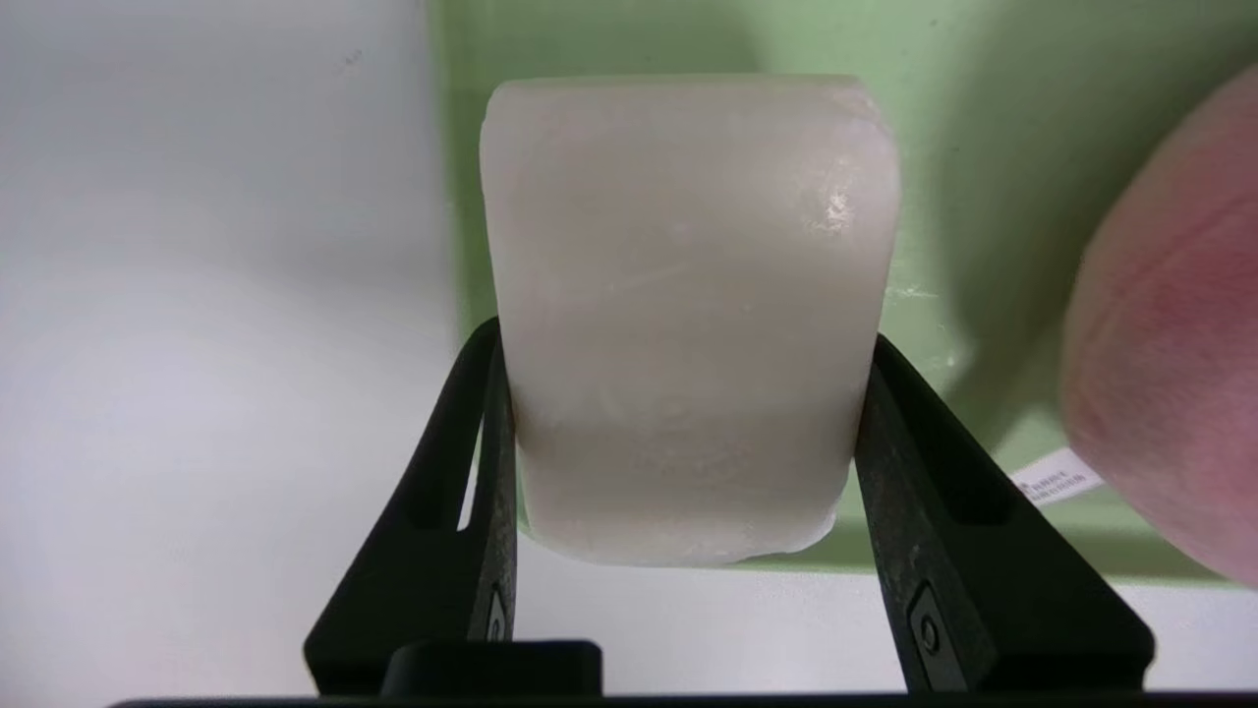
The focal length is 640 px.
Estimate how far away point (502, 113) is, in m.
0.098
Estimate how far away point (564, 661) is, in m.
0.063
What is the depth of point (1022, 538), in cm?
8.1
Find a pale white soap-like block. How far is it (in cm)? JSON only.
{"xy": [692, 193], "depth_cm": 9.6}
